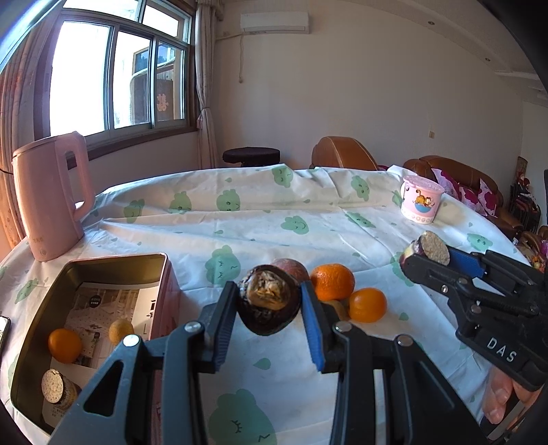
In the actual world, the spot at pixel (236,120) is how far from the spot at pixel (420,117)?
About 2334 millimetres

Estimate the camera's range to the spot at pixel (178,243).
About 278 millimetres

What's the front-to-back distance from the spot at pixel (103,291) to the spot at pixel (300,67), relative to the camera?
About 1625 millimetres

